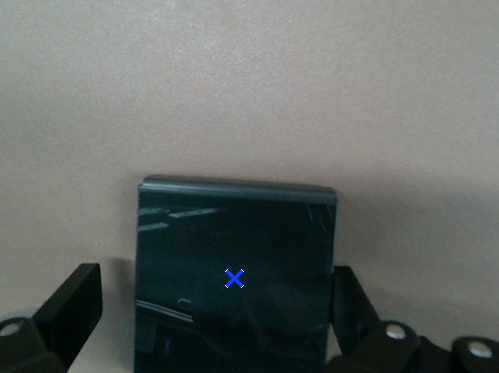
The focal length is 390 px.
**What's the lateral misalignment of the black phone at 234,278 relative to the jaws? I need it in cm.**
Right 0.7 cm

